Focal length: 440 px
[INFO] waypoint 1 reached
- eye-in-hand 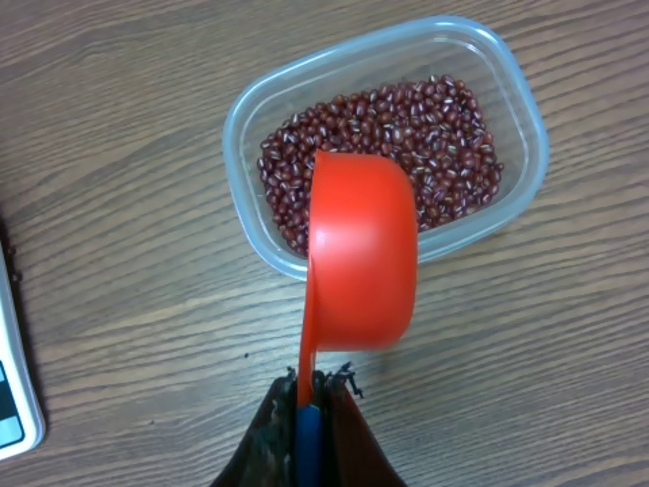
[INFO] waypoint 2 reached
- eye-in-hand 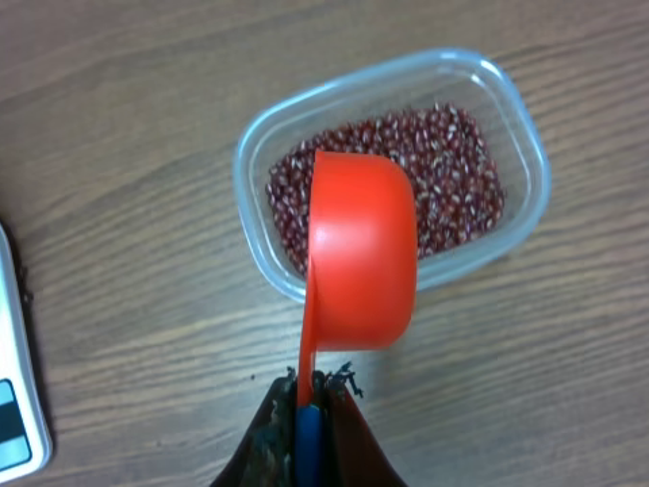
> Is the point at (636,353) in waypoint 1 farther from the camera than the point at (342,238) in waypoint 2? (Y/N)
Y
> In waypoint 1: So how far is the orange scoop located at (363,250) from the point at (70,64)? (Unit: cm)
roughly 33.9 cm
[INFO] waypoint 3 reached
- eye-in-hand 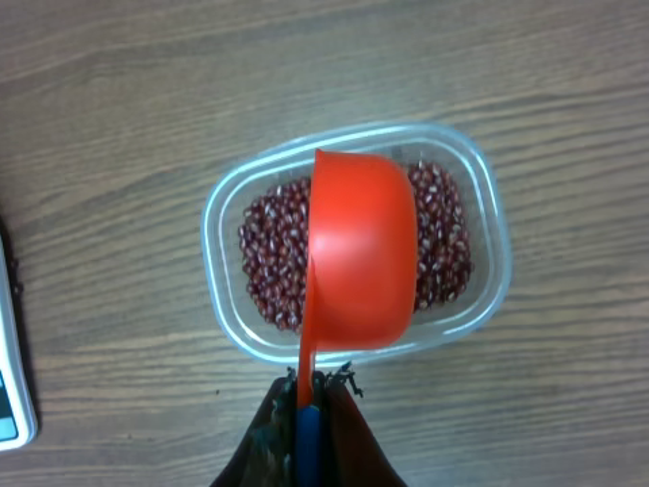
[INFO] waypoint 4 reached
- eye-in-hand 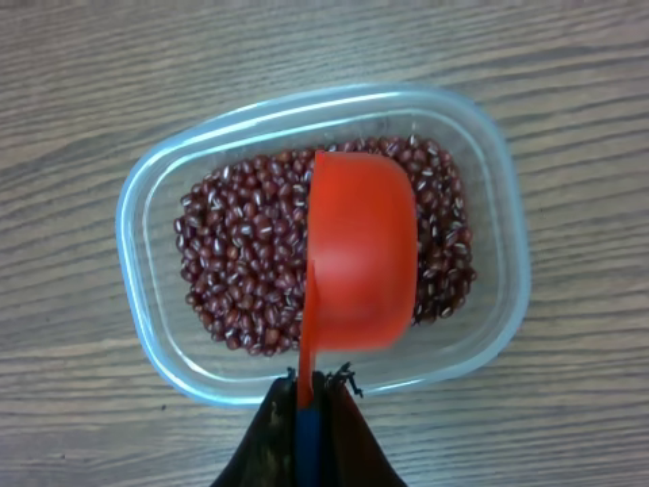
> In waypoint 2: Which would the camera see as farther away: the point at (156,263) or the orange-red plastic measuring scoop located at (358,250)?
the point at (156,263)
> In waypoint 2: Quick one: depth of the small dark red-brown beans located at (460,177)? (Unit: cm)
roughly 26.0 cm
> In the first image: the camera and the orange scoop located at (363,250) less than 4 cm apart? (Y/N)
N
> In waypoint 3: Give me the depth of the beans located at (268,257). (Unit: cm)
roughly 25.9 cm
